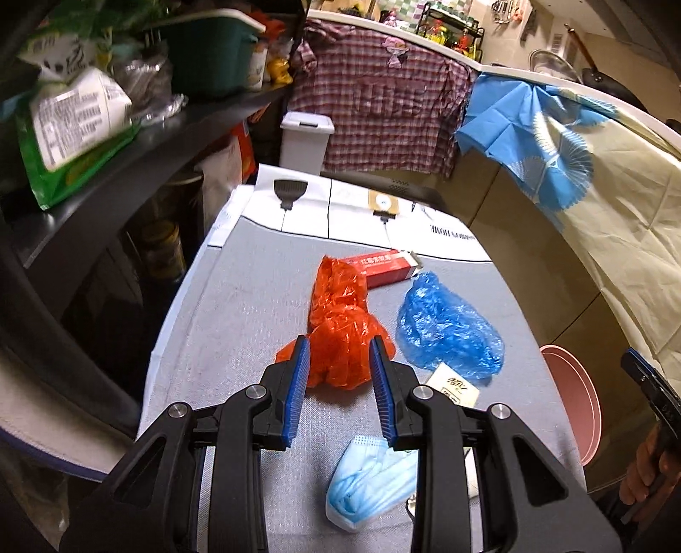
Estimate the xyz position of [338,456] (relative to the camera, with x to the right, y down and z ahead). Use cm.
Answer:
(-0.2, 14.1, 17.2)

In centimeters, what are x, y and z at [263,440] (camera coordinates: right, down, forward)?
(-2.2, 4.6, 6.1)

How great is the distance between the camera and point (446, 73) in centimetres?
82.1

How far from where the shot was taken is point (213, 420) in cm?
6.6

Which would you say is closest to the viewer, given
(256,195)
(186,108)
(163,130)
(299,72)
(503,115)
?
(163,130)

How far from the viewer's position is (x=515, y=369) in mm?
265

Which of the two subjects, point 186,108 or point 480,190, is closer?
point 186,108

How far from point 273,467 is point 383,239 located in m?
0.340

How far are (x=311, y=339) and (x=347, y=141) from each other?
1.093m

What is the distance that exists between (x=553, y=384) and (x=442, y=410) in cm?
33.5

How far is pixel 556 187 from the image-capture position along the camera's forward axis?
47.7 centimetres

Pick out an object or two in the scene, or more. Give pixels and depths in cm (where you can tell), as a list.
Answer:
- crumpled orange plastic bag (340,314): 18.9 cm
- blue plastic bag (446,326): 26.1 cm
- blue-and-cream cloth (595,190)
- red box (383,266): 31.6 cm
- light blue face mask (366,480): 14.4 cm
- cream packet (453,383): 21.3 cm

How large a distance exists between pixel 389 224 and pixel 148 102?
1.321 ft

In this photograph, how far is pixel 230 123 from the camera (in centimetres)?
33.6

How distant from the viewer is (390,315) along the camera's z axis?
0.966 feet

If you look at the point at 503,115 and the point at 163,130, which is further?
the point at 503,115

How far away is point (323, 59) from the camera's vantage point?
0.785 metres

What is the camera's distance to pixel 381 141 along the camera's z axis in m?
1.067
